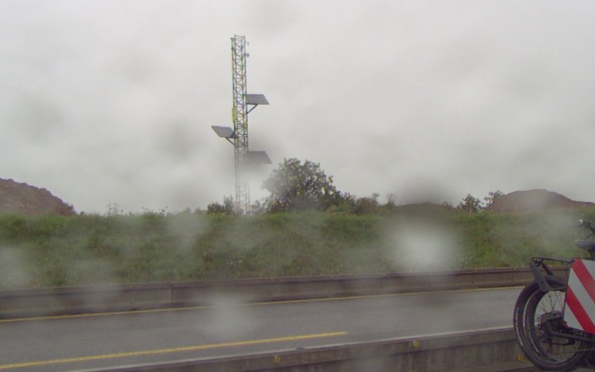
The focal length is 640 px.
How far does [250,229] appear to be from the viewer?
22526 millimetres

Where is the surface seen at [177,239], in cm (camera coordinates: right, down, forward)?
(-389, 167, 2069)

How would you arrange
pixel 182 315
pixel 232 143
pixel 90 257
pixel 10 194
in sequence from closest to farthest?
1. pixel 182 315
2. pixel 90 257
3. pixel 10 194
4. pixel 232 143

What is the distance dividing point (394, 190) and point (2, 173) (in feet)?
89.9

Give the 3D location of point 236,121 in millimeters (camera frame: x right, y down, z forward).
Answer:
(-3468, -3490, 36277)

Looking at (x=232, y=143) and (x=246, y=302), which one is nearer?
(x=246, y=302)

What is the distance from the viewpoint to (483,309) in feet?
15.2

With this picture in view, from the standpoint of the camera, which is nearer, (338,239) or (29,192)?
(338,239)

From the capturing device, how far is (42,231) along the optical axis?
19.2 m

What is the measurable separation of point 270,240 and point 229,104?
15.9 metres

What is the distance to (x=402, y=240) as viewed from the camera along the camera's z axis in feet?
82.7

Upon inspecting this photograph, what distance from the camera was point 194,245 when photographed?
20.5 meters

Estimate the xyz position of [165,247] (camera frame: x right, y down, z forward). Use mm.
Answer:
(-4141, 1836, 19918)

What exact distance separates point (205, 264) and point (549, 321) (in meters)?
15.9

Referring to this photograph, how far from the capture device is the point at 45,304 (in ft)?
36.1

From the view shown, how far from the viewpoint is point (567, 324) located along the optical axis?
4.44 m

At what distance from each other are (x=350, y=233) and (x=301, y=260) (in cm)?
350

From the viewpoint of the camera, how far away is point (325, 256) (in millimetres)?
22069

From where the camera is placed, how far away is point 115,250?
19167 millimetres

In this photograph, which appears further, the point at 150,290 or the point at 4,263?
the point at 4,263

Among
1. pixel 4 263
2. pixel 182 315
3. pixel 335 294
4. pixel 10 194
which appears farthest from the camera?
pixel 10 194

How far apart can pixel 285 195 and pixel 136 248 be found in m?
60.3

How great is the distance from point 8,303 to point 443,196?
42.7 m
